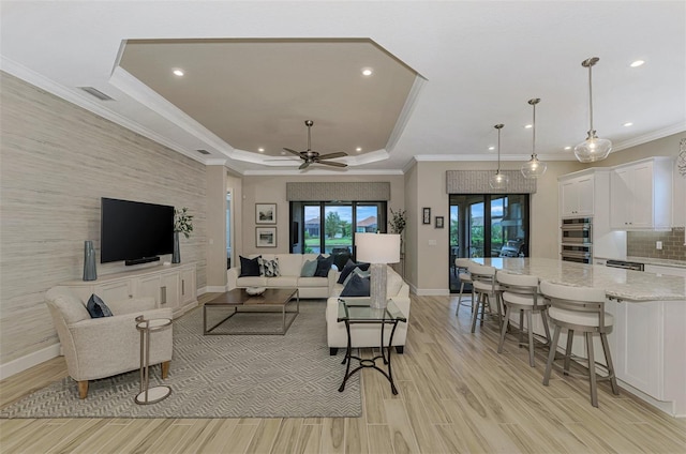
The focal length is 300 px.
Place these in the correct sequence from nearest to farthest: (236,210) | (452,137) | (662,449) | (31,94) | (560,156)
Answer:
(662,449) → (31,94) → (452,137) → (560,156) → (236,210)

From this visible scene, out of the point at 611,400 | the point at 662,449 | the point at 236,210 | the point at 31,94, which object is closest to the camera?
the point at 662,449

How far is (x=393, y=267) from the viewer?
7.91m

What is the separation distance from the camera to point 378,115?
4.59m

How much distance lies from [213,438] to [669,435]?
319 cm

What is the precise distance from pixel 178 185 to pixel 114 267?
2.04 m

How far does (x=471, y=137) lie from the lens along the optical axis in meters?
5.17

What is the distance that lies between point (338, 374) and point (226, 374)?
111 centimetres

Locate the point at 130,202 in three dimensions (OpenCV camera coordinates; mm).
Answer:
(-2994, -339, 4246)

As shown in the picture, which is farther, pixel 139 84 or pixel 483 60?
pixel 139 84

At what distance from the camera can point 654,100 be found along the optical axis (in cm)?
369

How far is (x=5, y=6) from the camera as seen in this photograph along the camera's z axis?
2.13 meters

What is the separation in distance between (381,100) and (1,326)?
15.6 ft

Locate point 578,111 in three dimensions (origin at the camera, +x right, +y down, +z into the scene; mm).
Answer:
(3143, -1539, 4031)

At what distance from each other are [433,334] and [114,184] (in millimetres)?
4866

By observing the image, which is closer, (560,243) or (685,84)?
(685,84)

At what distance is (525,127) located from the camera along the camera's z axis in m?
4.68

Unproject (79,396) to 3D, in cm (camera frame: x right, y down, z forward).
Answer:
(-223, 144, 256)

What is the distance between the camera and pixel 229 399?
2547 mm

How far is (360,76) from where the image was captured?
3.42 m

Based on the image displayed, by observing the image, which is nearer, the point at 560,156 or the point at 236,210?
the point at 560,156

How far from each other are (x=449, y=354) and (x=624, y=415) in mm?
1470

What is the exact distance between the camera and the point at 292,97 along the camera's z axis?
13.1ft
